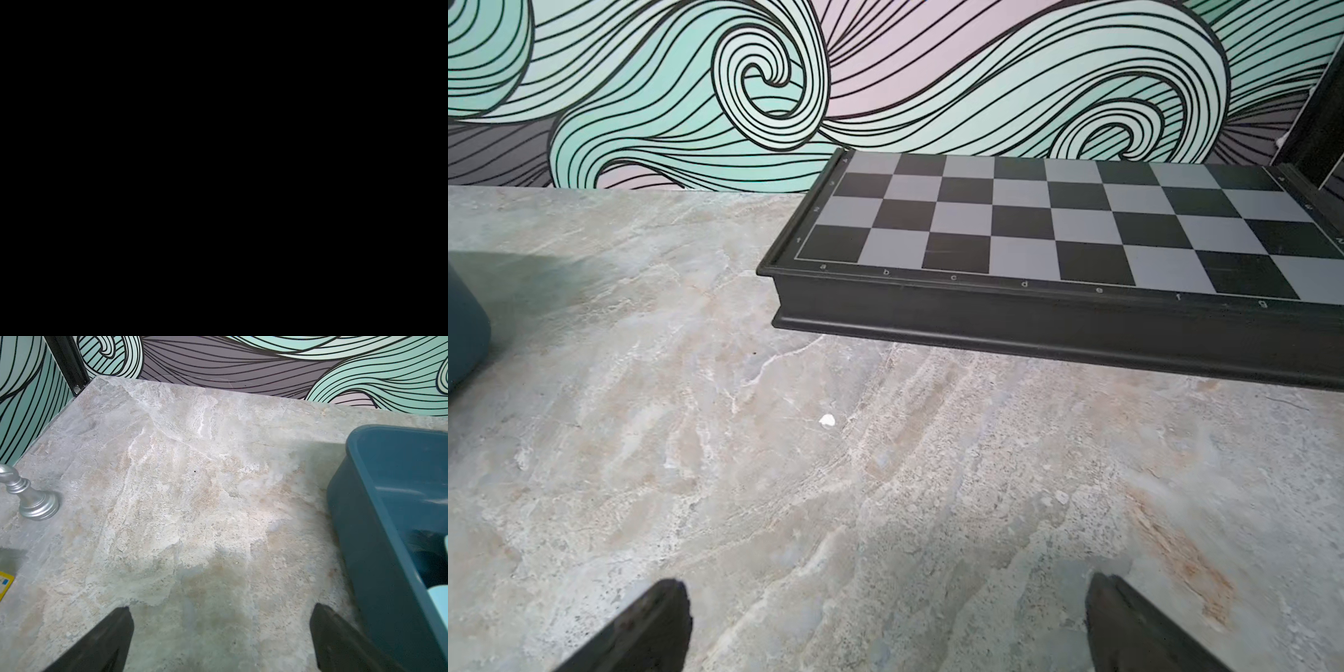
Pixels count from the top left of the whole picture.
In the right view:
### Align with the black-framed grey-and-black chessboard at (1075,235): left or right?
right

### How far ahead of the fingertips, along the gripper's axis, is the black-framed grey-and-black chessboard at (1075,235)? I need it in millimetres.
211 millimetres

